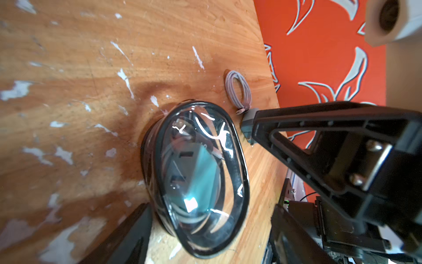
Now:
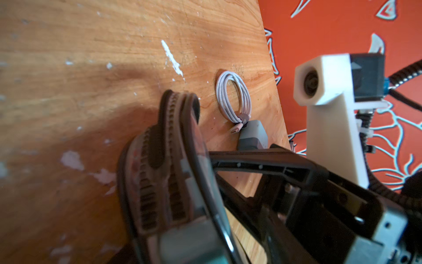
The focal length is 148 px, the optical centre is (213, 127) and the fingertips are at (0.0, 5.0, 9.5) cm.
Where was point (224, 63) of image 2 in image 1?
[231, 66]
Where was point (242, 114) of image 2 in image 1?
[244, 103]
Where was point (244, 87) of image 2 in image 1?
[246, 83]
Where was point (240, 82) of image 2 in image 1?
[243, 80]
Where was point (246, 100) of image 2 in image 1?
[248, 94]
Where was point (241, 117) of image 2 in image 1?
[243, 104]
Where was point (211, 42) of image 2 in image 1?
[222, 50]
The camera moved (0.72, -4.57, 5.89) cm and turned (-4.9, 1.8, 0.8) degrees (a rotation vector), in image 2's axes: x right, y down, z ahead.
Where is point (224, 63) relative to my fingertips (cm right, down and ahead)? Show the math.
Same point in image 1: (231, 66)
Lens distortion: small
Without the rotation = (231, 66) rotated by (4.9, -1.8, -0.8) degrees = (226, 51)
Parallax in y = 51 - 63 = -12 px
Pixels from centre = 51 - 127 = -76 px
Depth = (focal length * move down - pixels from centre * move ahead) / parallax = (148 * (-4.57) - (-76) * 5.89) / (-12) = (-676.36 - (-447.64)) / (-12) = -228.72 / (-12) = 19.1 cm
Right of the camera ≈ 1.5 cm
Down from the camera ≈ -7.7 cm
From the fingertips = (right, down, depth) - fingertips = (1.5, -7.7, 19.1) - (0.0, 5.0, 9.5) = (1.5, -12.7, 9.6) cm
Would the fingertips close on that exact spot? no
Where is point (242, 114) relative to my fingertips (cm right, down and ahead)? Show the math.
Same point in image 1: (244, 103)
Lens distortion: small
Without the rotation = (244, 103) rotated by (4.9, -1.8, -0.8) degrees = (239, 90)
Parallax in y = 90 - 114 = -24 px
Pixels from centre = 90 - 127 = -37 px
Depth = (focal length * move down - pixels from centre * move ahead) / parallax = (148 * (-4.57) - (-37) * 5.89) / (-24) = (-676.36 - (-217.93)) / (-24) = -458.43 / (-24) = 19.1 cm
Right of the camera = (x - centre x) * depth / focal length = (242 - 213) * 19.1 / 148 = 3.7 cm
Down from the camera = (y - centre y) * depth / focal length = (114 - 127) * 19.1 / 148 = -1.7 cm
From the fingertips = (right, down, depth) - fingertips = (3.7, -1.7, 19.1) - (0.0, 5.0, 9.5) = (3.7, -6.7, 9.6) cm
Would the fingertips close on that exact spot? no
